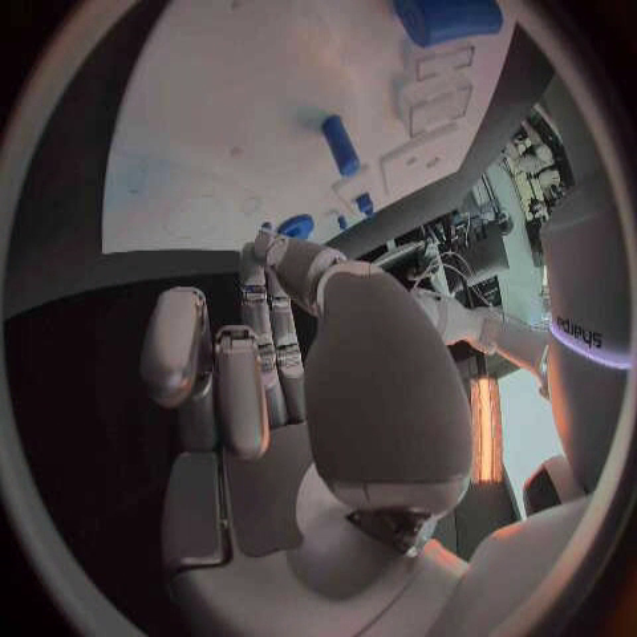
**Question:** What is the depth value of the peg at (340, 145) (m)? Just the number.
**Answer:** 0.098

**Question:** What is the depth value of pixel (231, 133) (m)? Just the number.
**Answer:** 0.089

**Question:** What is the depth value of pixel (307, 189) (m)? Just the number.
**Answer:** 0.188

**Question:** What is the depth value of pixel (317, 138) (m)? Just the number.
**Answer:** 0.123

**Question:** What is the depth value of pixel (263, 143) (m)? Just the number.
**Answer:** 0.109

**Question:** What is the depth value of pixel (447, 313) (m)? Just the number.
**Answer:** 0.365

